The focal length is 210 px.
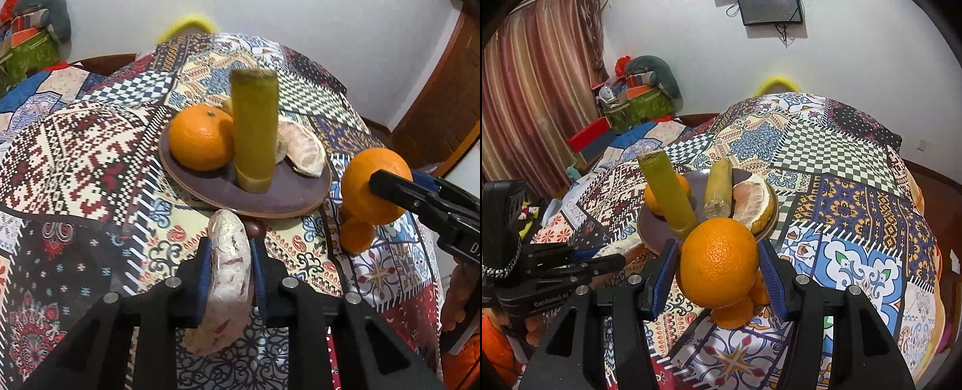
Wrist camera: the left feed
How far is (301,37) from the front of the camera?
107.4 cm

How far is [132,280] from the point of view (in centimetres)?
12.1

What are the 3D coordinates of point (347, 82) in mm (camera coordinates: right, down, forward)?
(910, -939, 1389)

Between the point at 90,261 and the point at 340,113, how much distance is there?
1.535 ft

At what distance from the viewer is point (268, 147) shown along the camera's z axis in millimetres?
165

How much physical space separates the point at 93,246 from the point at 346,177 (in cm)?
20.2

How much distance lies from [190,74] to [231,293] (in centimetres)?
38.0

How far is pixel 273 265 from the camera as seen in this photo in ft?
0.302

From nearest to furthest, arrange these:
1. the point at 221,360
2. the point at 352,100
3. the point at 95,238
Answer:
the point at 221,360 → the point at 95,238 → the point at 352,100

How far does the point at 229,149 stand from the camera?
0.180m

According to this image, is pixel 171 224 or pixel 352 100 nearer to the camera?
pixel 171 224

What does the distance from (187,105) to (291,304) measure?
30.3 centimetres

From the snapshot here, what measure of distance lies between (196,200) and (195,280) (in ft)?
0.341

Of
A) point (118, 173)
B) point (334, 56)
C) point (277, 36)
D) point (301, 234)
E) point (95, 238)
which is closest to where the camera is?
point (95, 238)

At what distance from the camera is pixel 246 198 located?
0.187m

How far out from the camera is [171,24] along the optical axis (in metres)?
0.913

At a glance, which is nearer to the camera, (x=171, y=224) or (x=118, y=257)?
(x=118, y=257)

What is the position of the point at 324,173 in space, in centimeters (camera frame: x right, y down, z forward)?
(9.7, -2.5, 22.7)

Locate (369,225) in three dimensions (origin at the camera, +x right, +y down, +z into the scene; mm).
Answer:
(125, 30, 170)

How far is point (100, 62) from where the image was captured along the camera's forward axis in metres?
0.548

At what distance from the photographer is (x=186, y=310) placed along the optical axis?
0.067 m

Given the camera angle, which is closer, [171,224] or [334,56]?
[171,224]

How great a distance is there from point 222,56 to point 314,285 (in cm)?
46.1
